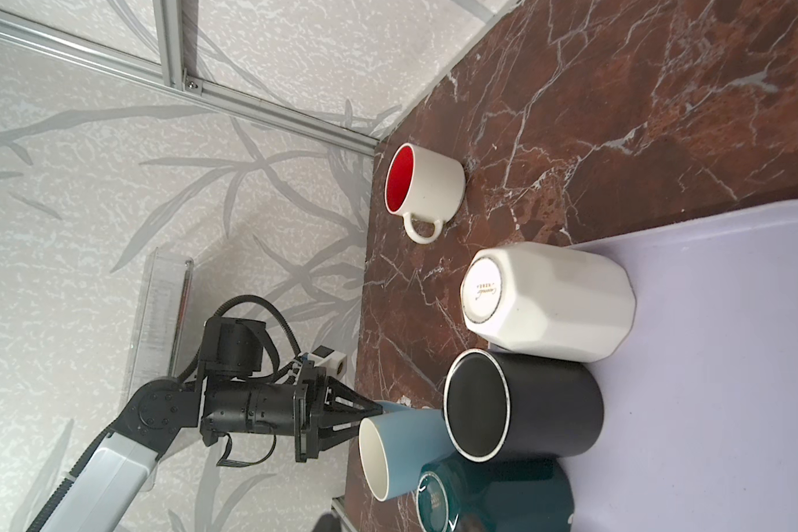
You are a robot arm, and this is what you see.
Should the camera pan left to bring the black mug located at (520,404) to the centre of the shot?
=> no
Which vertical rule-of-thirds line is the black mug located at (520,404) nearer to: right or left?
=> right
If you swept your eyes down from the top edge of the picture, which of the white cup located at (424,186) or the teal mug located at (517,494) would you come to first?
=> the white cup
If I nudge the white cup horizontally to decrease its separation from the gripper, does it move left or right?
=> left
